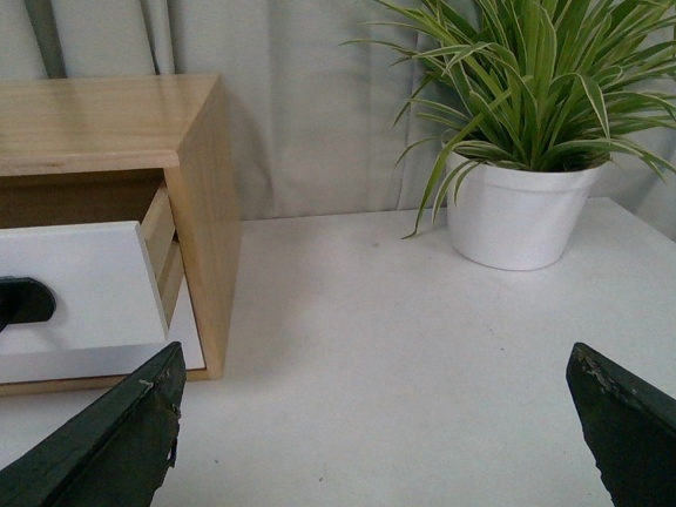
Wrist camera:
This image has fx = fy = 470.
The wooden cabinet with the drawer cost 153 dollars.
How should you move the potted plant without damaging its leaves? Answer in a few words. Grip the pot, not the leaves.
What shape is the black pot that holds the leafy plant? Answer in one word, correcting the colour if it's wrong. White
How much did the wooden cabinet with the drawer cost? The wooden cabinet cost 153 dollars.
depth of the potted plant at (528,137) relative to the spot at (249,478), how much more 16.6 cm.
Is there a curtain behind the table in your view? Yes, a curtain hangs behind the table.
